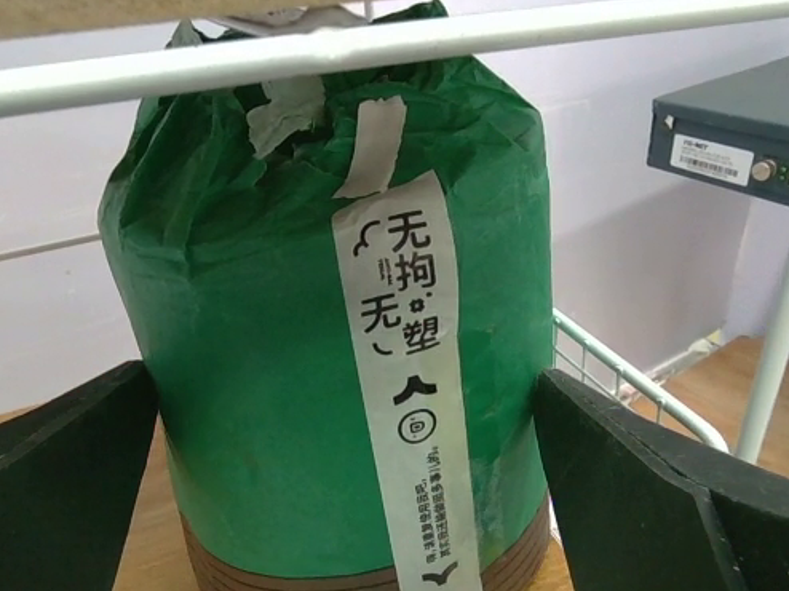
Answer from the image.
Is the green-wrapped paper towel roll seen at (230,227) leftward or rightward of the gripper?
Hmm, left.
